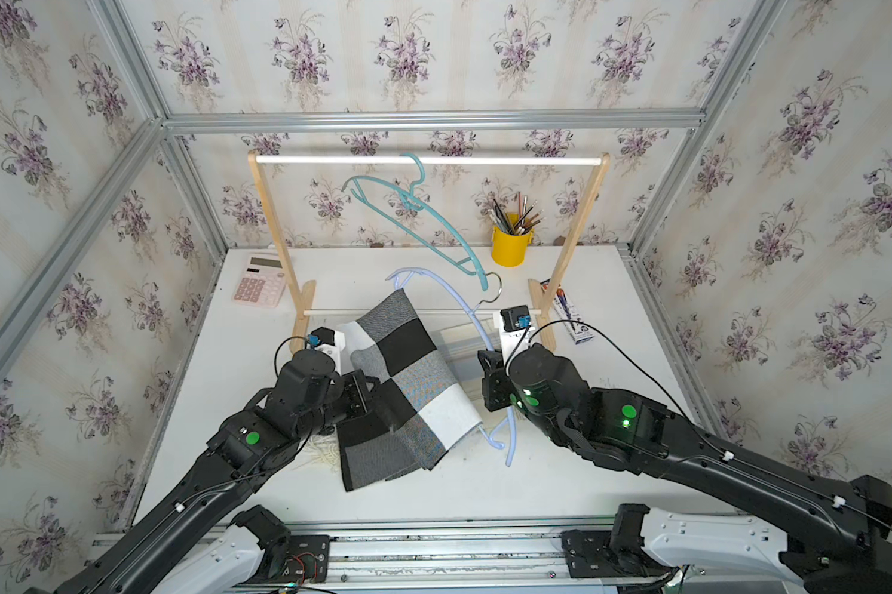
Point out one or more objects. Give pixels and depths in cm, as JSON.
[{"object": "teal clothes hanger", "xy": [460, 265], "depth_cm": 81.9}, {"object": "pink calculator", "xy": [260, 281], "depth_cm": 112.9}, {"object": "yellow pencil cup", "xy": [509, 250], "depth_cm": 116.7}, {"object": "pencils in cup", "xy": [526, 218], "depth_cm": 114.1}]
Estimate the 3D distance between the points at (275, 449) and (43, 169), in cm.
58.7
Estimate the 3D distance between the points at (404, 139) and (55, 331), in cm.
77.5
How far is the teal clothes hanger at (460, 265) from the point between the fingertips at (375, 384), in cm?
26.8
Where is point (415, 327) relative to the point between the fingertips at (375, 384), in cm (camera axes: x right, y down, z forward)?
6.9, -9.4, 4.6
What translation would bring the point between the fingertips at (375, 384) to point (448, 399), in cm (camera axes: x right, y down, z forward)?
12.3, 1.7, -2.9
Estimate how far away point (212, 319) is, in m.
1.09
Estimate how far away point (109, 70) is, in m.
0.82
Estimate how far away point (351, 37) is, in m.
0.86
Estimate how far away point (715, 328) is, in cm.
98.5
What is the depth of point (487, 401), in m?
0.60
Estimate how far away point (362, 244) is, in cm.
126.7
